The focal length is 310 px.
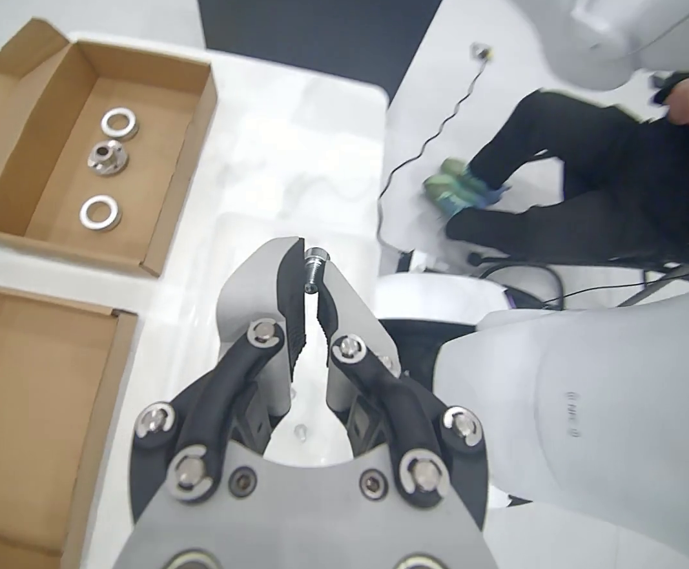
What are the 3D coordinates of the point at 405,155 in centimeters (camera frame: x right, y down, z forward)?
(27.2, -57.5, 138.8)

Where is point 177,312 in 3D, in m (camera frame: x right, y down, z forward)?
(-0.225, 0.038, 0.396)

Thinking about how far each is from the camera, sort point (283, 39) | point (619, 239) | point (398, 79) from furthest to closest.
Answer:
point (398, 79) → point (283, 39) → point (619, 239)

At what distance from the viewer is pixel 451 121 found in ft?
4.879

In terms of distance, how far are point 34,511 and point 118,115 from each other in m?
0.549

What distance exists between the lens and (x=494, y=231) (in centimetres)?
100.9

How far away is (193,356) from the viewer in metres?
0.390

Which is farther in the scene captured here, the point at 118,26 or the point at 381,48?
the point at 118,26

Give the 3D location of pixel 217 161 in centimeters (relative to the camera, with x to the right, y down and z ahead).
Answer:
(-19.7, -19.1, 45.1)

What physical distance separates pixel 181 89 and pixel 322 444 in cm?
58.1

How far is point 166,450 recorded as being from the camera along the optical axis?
6.6 cm

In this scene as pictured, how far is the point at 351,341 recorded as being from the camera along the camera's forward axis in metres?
0.092

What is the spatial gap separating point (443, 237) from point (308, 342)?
1.053m

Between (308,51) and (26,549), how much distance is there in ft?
4.578

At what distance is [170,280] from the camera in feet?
1.317

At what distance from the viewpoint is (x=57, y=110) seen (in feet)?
1.222

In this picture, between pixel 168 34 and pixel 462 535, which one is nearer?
pixel 462 535

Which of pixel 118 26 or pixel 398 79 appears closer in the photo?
pixel 398 79

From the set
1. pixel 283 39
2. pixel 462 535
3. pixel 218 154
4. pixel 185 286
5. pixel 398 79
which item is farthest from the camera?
pixel 398 79

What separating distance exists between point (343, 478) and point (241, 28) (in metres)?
1.348

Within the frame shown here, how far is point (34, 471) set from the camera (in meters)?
0.317

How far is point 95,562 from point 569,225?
46.59 inches

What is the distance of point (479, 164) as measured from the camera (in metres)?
1.231
